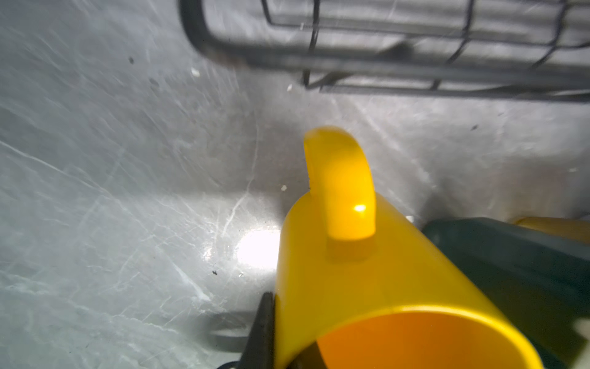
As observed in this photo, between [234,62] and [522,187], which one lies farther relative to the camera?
[522,187]

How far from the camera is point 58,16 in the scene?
0.135 m

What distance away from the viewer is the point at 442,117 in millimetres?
177

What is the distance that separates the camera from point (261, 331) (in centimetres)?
7.2

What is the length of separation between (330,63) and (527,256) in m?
0.169

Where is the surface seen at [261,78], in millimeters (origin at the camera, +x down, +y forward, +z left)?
(-76, 155, 16)

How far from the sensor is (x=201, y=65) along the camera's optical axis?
0.149 m

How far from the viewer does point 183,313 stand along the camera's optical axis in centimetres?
18.2

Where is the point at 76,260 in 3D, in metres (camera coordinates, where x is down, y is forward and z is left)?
(0.055, 0.164, 0.165)

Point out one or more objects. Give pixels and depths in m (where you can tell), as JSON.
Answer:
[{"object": "yellow mug", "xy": [367, 271]}, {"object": "dark green mug", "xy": [511, 271], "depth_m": 0.121}]

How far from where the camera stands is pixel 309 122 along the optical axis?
165 mm

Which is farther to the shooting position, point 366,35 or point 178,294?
point 178,294

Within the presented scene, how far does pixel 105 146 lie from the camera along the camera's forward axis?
0.152 m

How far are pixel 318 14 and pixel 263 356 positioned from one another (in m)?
0.191

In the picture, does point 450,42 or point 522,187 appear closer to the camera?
point 450,42

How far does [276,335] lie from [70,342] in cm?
22.2

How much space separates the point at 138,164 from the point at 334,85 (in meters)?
0.161

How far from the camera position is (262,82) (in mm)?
156
